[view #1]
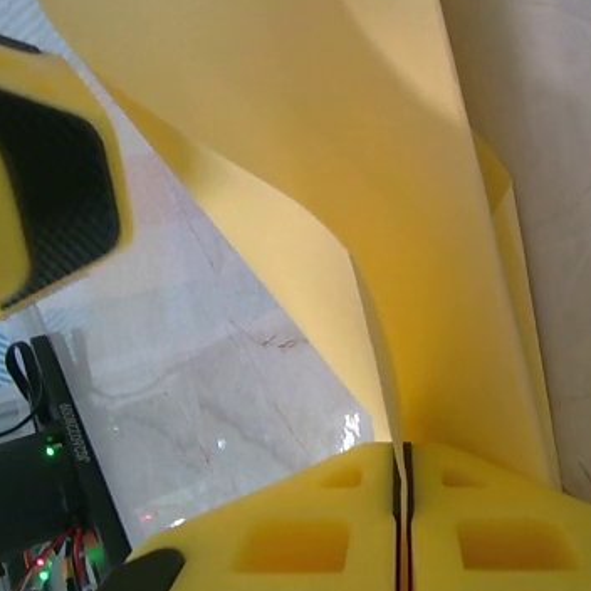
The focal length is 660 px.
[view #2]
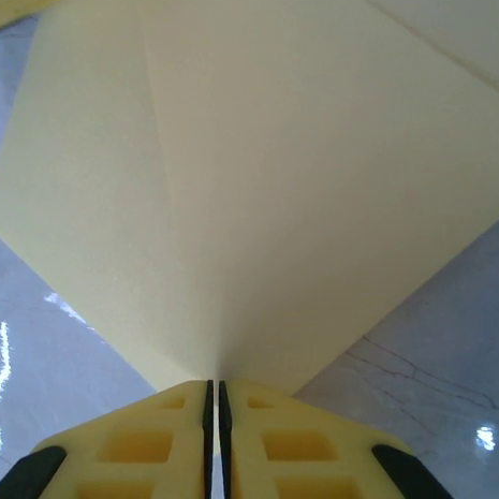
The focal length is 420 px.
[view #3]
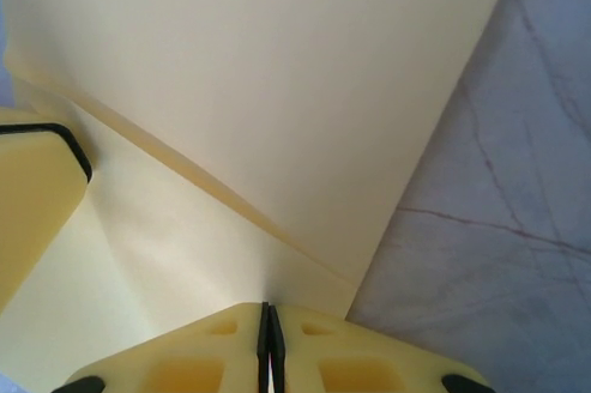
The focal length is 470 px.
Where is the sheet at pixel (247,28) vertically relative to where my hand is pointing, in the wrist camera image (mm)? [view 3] up by 58 mm
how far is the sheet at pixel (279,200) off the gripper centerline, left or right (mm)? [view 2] right by 12 mm
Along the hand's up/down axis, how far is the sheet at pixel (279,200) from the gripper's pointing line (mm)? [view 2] up by 44 mm
